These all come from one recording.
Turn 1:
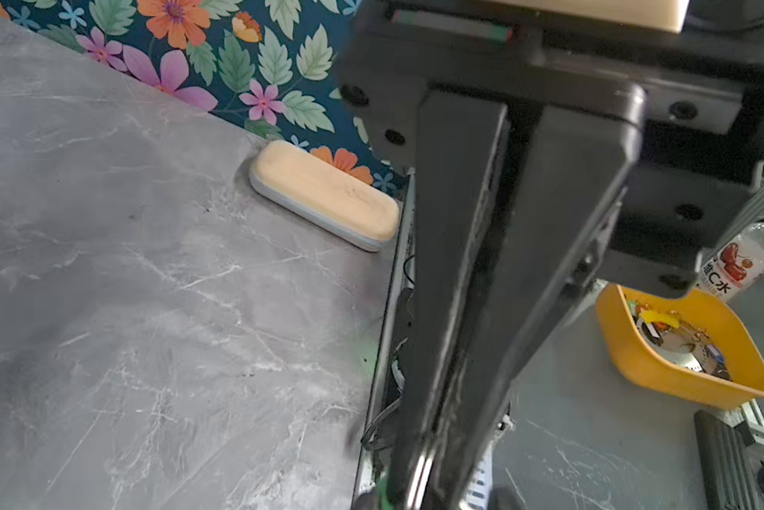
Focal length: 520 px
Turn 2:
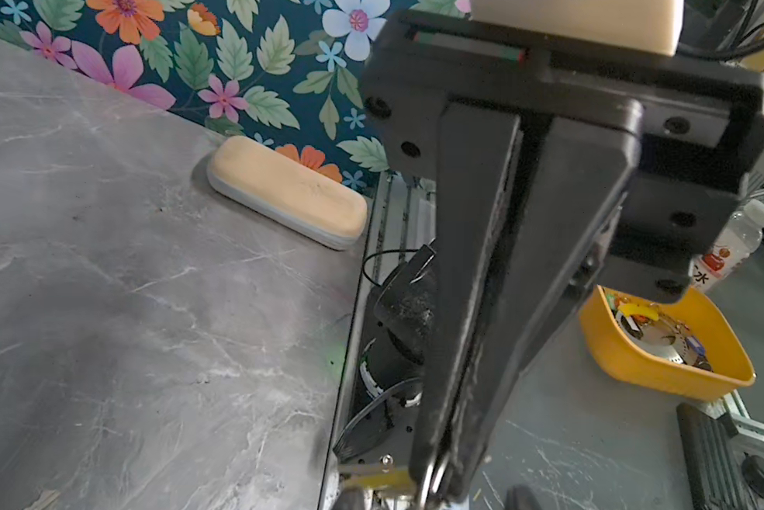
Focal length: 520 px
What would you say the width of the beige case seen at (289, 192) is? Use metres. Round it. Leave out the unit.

0.07

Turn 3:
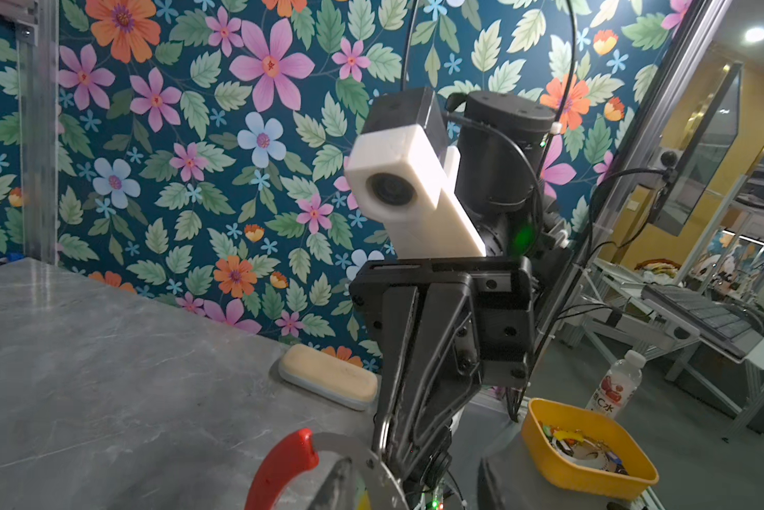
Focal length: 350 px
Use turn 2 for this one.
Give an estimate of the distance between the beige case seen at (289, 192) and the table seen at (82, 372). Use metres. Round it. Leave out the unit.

0.25

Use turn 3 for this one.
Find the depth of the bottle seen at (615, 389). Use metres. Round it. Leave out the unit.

0.79

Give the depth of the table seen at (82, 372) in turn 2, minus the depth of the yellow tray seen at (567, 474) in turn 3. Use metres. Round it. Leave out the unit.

-0.22

